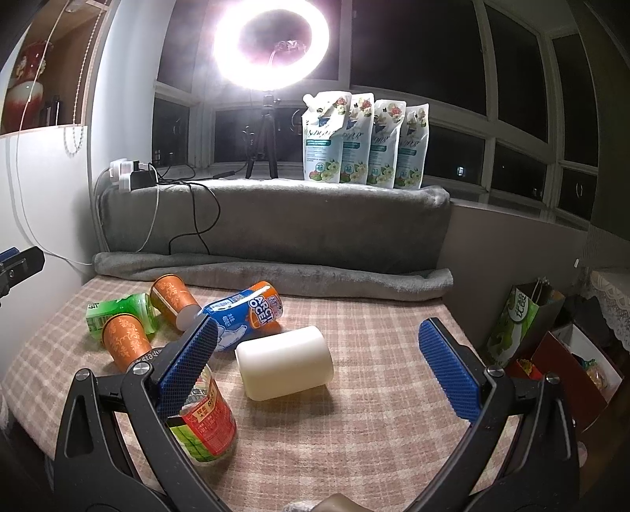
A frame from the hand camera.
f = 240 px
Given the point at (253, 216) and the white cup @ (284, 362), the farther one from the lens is the point at (253, 216).
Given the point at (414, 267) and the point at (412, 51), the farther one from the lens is the point at (412, 51).
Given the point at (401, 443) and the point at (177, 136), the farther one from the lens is the point at (177, 136).
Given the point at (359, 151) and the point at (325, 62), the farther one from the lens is the point at (325, 62).
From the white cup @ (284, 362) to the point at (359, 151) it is 46.6 centimeters.
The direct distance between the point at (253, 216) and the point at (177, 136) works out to 89.0 centimeters.
